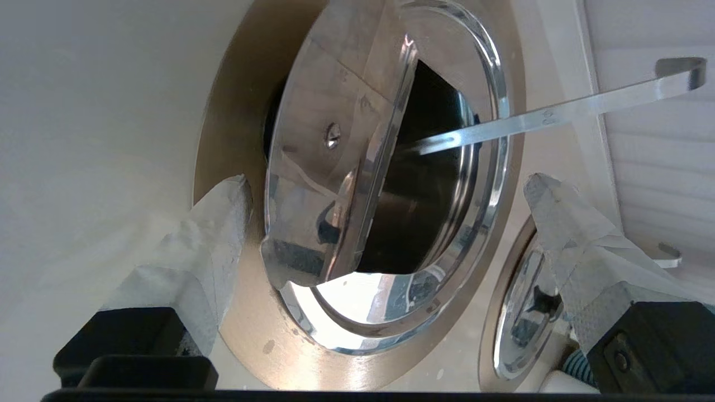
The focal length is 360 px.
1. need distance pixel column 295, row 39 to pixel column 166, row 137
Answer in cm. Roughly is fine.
Approx. 7 centimetres
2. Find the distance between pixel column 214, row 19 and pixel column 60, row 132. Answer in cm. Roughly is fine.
Approx. 7 centimetres
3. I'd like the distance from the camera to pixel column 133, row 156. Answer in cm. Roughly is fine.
Approx. 13 centimetres
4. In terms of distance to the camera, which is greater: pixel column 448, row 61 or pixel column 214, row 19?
Pixel column 448, row 61
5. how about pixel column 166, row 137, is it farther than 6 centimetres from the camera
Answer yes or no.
Yes
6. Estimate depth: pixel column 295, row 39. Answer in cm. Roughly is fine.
Approx. 16 centimetres
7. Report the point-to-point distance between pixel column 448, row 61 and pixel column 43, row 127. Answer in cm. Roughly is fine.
Approx. 22 centimetres
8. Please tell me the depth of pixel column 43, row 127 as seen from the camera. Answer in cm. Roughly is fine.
Approx. 11 centimetres
